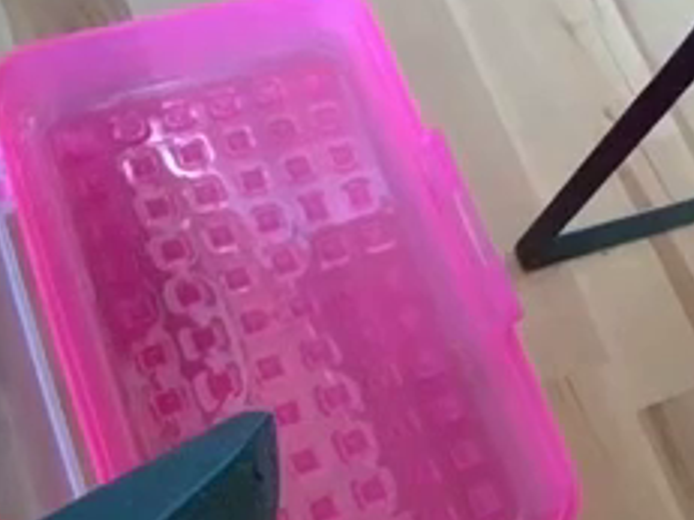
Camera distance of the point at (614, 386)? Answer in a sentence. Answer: It's about 0.375 meters away.
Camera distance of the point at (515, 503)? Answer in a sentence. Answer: It's about 0.339 meters away.
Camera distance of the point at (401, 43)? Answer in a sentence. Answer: It's about 0.422 meters away.
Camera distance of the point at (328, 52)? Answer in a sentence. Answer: It's about 0.408 meters away.
